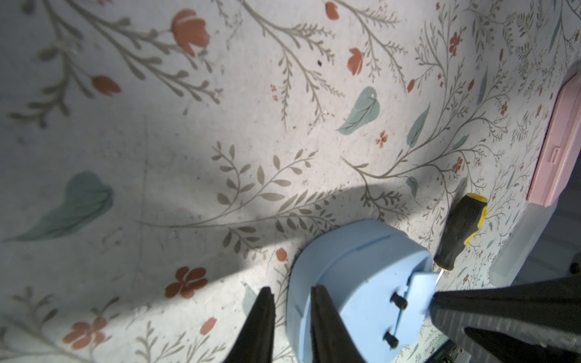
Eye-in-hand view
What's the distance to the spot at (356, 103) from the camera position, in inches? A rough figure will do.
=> 4 in
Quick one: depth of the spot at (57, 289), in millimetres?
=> 68 mm
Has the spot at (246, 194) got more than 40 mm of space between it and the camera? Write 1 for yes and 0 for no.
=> 1
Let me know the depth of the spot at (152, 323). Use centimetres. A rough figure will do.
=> 9 cm
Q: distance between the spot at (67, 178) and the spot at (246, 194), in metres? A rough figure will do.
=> 0.06 m
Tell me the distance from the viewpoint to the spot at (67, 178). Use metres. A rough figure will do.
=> 0.06 m
